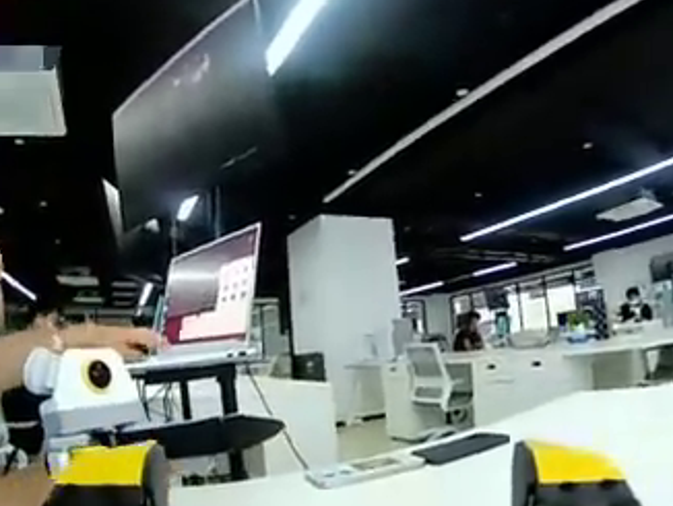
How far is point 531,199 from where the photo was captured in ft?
15.921

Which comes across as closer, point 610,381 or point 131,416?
point 131,416

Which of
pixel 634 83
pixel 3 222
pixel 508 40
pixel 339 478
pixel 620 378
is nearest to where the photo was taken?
pixel 339 478

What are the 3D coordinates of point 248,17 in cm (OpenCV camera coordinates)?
(-16.9, -45.2, 73.4)

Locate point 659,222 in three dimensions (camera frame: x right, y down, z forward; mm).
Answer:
(4169, -420, 4463)

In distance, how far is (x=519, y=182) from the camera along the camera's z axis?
179.86 inches

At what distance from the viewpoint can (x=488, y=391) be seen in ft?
8.847

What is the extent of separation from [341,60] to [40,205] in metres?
3.695

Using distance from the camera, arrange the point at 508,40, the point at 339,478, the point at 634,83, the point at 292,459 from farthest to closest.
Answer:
the point at 634,83 > the point at 508,40 > the point at 292,459 > the point at 339,478

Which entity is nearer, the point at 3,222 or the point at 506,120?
the point at 506,120

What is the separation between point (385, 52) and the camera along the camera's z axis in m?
2.685

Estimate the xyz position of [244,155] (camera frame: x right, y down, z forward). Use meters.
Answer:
(-0.162, -0.171, 0.740)

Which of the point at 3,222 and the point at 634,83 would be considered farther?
the point at 3,222

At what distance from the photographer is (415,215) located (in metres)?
5.391

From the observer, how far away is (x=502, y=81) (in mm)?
2821

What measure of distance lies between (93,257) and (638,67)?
6101mm

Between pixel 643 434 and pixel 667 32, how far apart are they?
322.1 cm

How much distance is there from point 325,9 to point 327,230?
9.911ft

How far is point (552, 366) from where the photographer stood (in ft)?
7.498

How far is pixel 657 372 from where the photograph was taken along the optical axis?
73.34 inches

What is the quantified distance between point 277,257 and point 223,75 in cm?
490.9

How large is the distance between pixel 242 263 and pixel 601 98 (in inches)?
140.31

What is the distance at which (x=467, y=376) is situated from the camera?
10.240 feet
